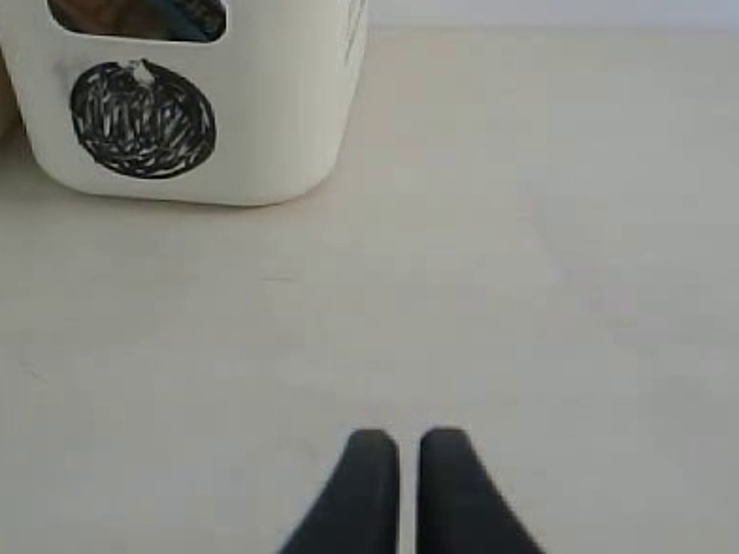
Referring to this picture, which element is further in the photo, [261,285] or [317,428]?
[261,285]

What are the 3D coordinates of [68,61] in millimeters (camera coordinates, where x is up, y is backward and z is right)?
(97, -426, -135)

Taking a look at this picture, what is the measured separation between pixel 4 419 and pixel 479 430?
181mm

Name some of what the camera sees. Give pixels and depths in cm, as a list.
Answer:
- circle bin (296,59): 42.6 cm

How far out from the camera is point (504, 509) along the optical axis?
0.096m

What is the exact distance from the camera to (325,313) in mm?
416

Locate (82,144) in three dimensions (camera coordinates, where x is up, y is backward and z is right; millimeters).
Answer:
(64, -456, -138)

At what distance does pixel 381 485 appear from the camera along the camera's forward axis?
0.100 metres

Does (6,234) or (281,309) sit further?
(6,234)

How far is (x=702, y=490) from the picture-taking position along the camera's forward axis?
1.115 ft

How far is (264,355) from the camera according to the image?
1.294ft

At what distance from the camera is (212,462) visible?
0.349 m

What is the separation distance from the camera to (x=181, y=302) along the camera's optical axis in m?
0.421

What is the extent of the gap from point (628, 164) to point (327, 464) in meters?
0.275

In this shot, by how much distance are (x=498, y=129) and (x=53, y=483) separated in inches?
12.92

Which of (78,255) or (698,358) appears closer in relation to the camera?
(698,358)

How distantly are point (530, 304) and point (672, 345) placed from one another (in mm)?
65

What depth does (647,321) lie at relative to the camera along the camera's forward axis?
1.363 ft
